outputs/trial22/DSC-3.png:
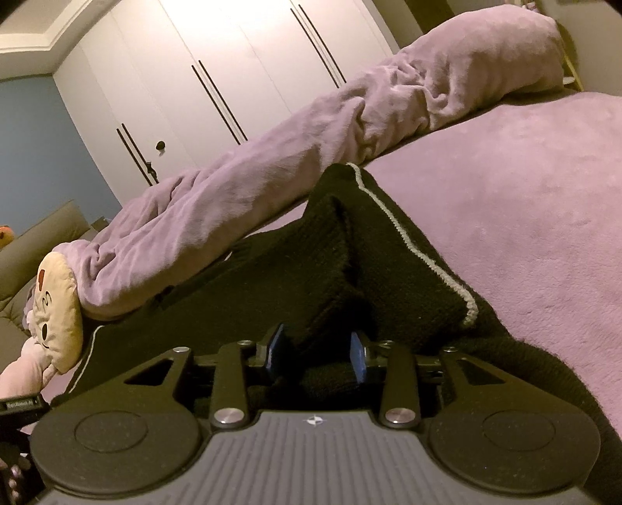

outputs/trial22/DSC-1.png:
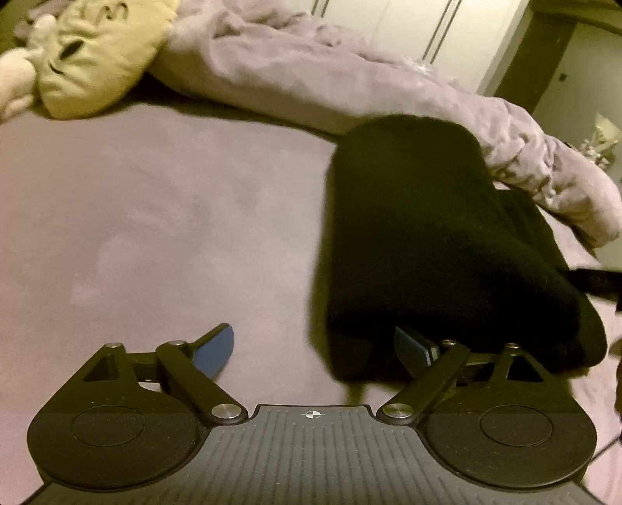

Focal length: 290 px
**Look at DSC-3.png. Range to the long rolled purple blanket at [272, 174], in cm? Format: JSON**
{"answer_cm": 42.6}

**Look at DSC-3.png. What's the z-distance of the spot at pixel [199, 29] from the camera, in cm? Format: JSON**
{"answer_cm": 143.7}

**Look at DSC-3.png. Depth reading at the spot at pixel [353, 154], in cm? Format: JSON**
{"answer_cm": 43.8}

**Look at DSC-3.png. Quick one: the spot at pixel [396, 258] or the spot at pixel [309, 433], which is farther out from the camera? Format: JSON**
{"answer": "spot at pixel [396, 258]"}

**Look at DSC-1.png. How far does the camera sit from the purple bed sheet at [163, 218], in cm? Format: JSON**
{"answer_cm": 20.8}

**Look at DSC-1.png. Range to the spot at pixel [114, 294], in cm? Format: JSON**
{"answer_cm": 15.3}

